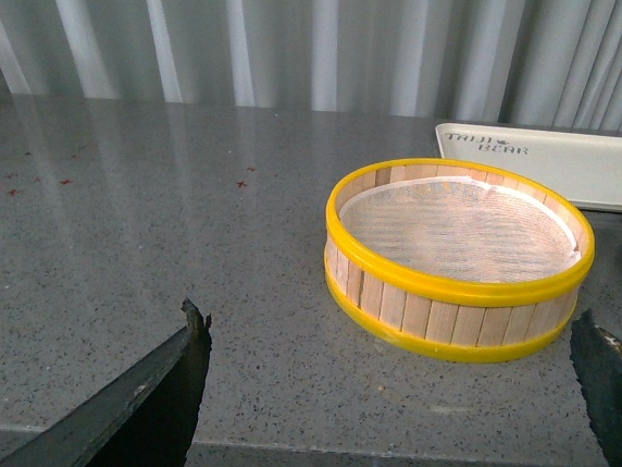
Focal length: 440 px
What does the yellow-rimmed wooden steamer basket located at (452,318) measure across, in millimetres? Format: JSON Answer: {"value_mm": 180}
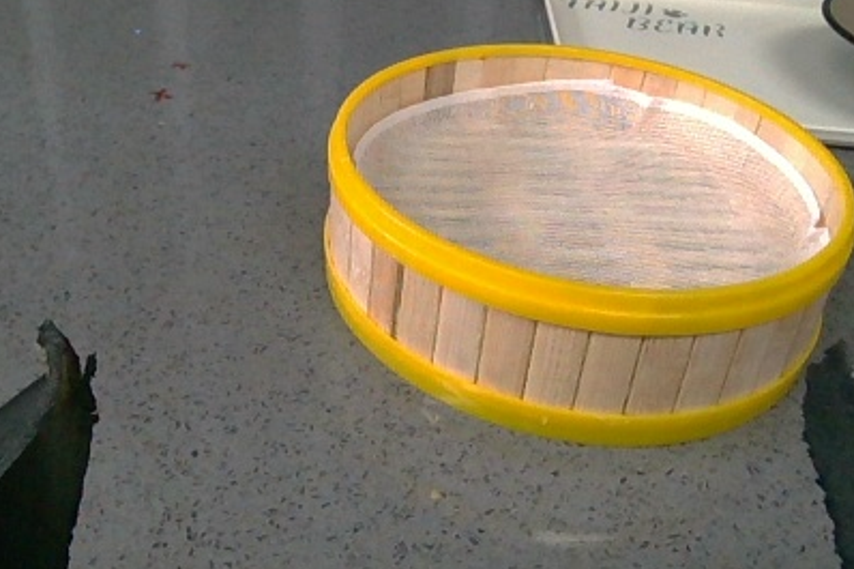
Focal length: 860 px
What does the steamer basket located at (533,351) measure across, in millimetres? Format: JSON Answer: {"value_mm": 182}
